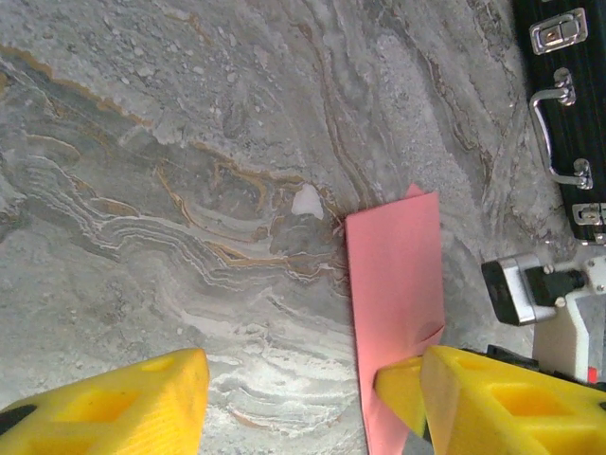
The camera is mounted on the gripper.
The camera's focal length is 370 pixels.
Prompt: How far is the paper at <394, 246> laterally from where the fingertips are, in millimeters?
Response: Right by 53 millimeters.

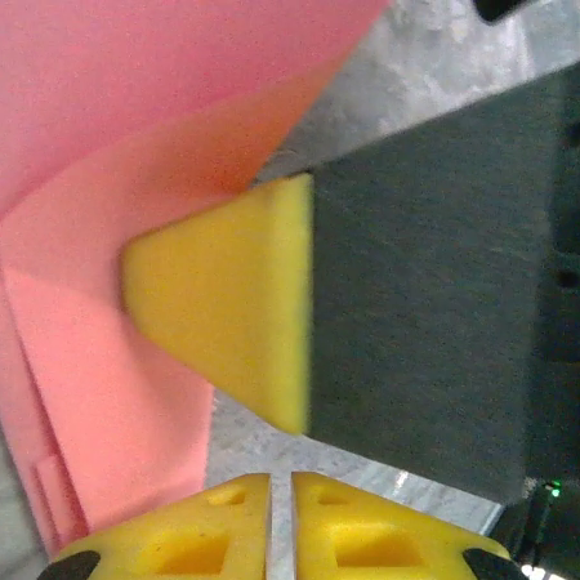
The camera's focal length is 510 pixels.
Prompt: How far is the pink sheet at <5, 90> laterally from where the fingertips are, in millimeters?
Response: Left by 40 millimeters.

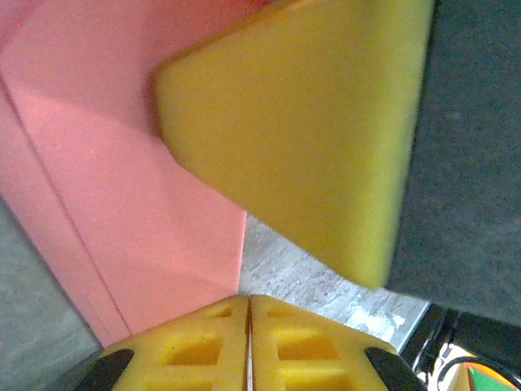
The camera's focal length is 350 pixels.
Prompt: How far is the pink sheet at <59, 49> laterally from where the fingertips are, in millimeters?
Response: Left by 26 millimeters.

